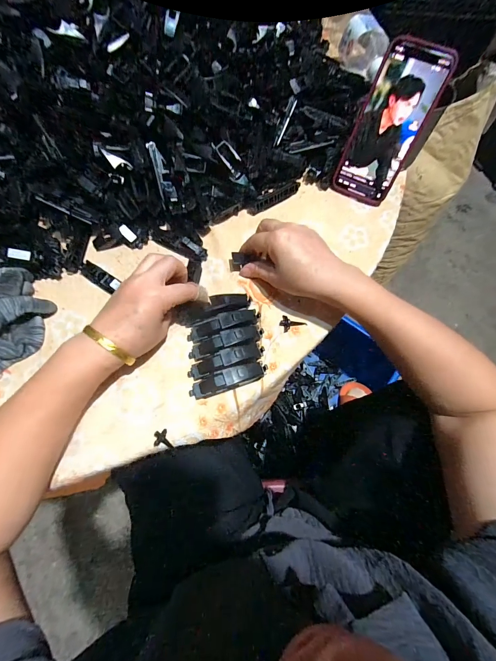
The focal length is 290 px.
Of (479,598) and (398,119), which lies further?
(398,119)

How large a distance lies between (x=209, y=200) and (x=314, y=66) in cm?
25.0

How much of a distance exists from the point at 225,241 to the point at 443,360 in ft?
0.916

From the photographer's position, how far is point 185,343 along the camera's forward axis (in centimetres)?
32.7

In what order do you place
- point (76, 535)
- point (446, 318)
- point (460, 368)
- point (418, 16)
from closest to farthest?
1. point (460, 368)
2. point (76, 535)
3. point (446, 318)
4. point (418, 16)

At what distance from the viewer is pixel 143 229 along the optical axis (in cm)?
36.5

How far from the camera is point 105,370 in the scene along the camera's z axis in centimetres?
27.0

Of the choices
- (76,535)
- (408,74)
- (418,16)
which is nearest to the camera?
(408,74)

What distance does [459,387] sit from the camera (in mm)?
288

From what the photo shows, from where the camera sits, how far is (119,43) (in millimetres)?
330

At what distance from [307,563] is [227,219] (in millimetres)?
389

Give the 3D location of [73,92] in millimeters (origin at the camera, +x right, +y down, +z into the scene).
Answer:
(-194, -264, 326)

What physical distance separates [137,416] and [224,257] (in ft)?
0.690

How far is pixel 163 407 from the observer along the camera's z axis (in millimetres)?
301

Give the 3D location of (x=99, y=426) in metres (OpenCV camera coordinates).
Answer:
(-0.148, 0.095, 0.290)

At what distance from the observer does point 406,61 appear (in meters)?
0.327

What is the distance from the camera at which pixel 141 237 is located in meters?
0.368

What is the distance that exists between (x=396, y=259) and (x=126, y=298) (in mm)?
1029

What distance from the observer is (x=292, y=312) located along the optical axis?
13.54 inches

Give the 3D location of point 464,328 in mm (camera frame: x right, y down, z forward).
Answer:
(856, -9, 1166)

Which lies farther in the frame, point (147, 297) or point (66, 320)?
point (66, 320)

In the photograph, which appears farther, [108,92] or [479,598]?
[108,92]

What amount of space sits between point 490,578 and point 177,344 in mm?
314
